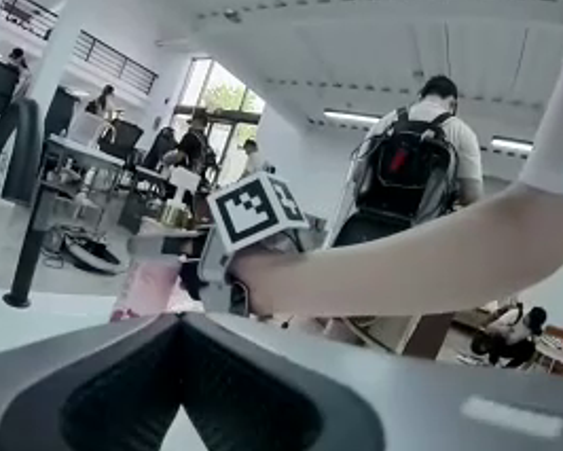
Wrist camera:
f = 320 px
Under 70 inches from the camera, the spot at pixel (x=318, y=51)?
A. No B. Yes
A.
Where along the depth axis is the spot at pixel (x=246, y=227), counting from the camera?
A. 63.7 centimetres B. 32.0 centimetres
B.
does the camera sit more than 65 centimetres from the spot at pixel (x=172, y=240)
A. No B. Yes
A.
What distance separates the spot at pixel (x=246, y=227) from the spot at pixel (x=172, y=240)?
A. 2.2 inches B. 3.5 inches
B.
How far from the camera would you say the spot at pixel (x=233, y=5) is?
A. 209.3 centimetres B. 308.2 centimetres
B.
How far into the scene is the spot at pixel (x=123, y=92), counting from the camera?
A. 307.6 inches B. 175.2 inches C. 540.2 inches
B.
